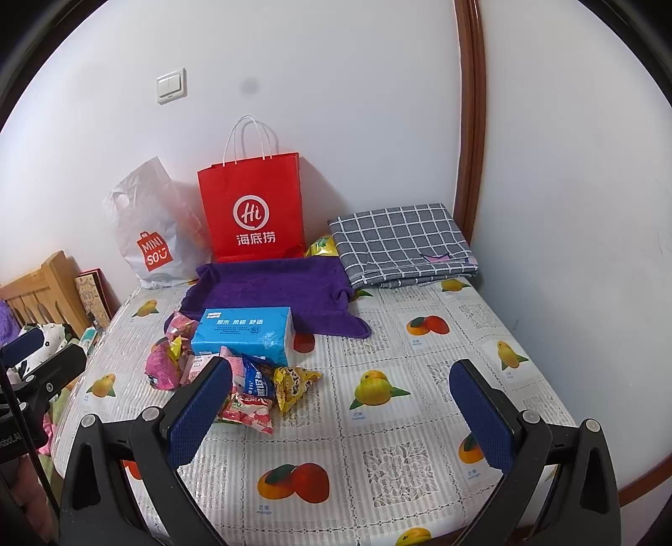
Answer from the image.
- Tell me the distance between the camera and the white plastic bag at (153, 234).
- 48.8 cm
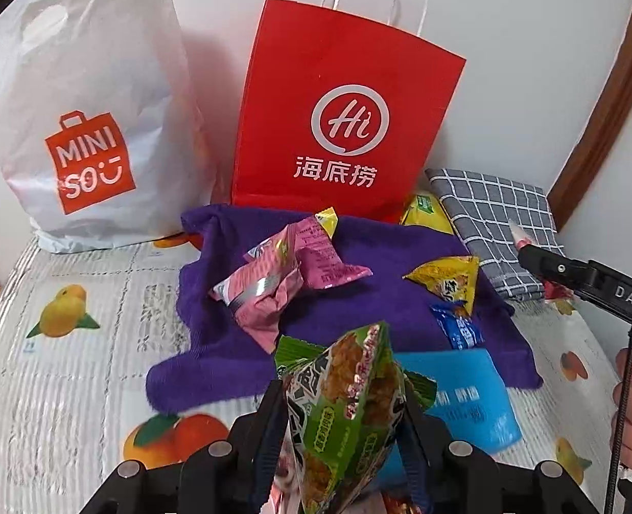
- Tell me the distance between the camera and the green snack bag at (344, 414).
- 7.5 cm
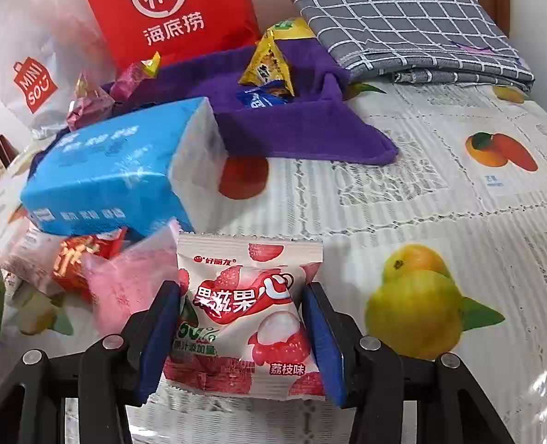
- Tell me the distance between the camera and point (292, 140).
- 20.5 cm
